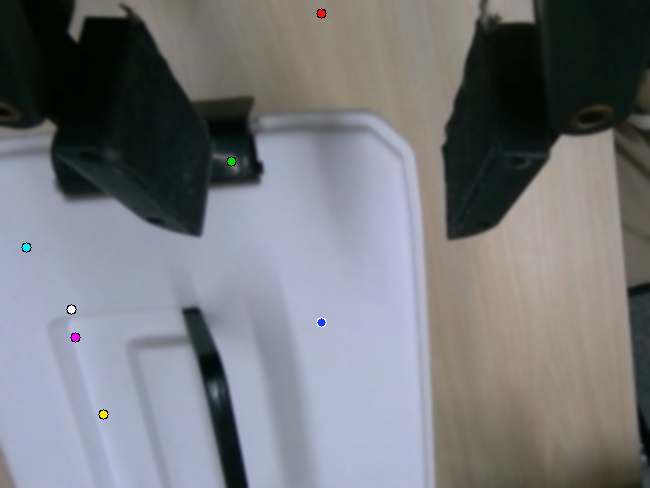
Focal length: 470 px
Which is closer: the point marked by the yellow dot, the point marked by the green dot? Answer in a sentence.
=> Checking the point marked by the yellow dot against the point marked by the green dot, the one with less depth is the point marked by the green dot.
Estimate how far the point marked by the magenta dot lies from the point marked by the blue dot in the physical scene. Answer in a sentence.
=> The distance from the point marked by the blue dot to the point marked by the magenta dot is 9.9cm.
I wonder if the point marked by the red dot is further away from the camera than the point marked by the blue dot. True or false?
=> true
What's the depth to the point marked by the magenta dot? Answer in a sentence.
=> The point marked by the magenta dot lies at roughly 19.5cm from the camera.
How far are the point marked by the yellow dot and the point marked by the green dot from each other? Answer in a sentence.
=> Measured in 3D, the distance from the point marked by the yellow dot to the point marked by the green dot is 12.4cm.
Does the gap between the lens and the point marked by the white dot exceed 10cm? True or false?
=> true
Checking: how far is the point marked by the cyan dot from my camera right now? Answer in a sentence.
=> The estimated depth of the point marked by the cyan dot from the camera is 17.9cm.
